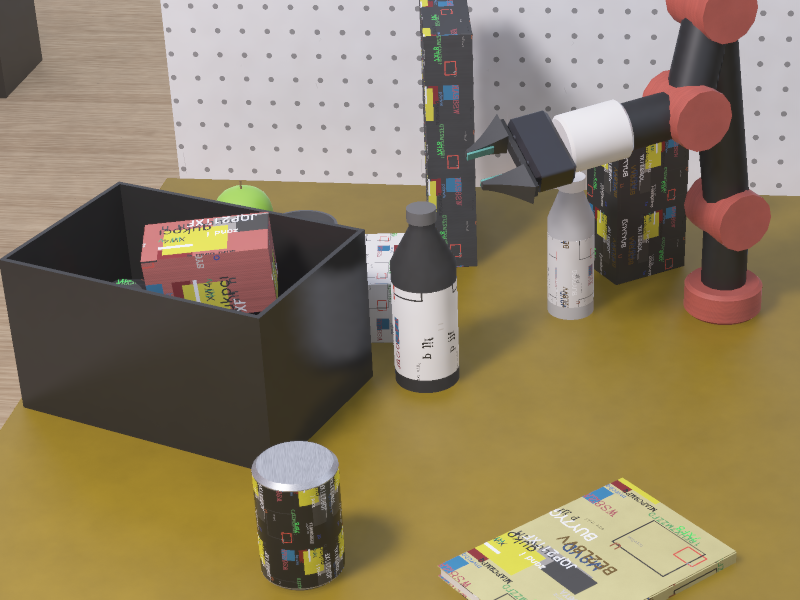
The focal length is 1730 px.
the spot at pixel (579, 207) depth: 6 ft
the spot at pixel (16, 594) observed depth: 5 ft
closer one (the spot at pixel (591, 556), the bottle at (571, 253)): the spot at pixel (591, 556)
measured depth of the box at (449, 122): 6 ft
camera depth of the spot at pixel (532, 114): 6 ft
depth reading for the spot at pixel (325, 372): 6 ft
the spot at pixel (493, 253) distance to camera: 7 ft
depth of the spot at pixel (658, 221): 6 ft
